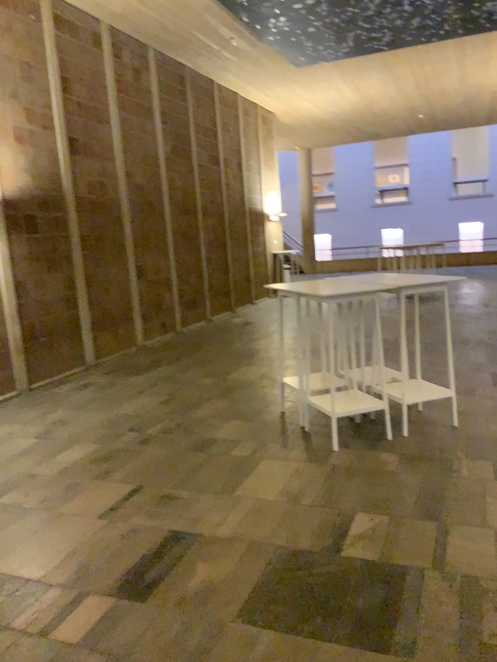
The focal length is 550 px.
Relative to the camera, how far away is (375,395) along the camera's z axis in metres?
4.56

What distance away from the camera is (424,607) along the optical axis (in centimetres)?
232

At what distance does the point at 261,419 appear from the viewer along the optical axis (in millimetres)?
4812

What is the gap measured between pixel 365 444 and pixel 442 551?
145 centimetres

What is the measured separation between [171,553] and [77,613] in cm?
55

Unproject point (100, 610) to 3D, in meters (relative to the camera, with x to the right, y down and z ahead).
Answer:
(-0.65, 1.28, 2.45)

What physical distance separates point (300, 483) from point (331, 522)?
53cm

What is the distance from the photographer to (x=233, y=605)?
7.94 ft

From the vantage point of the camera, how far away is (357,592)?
2.45 metres

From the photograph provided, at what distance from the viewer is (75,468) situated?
13.4ft

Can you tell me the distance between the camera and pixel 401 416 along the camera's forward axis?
15.0 ft

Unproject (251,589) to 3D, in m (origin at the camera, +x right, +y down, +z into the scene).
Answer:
(0.02, 1.22, 2.52)

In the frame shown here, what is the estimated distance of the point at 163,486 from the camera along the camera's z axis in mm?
3668

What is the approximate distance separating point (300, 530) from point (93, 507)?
4.37 feet

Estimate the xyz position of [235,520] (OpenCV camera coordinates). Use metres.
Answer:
(-0.07, 1.13, 3.16)

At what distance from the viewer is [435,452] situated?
3902 mm
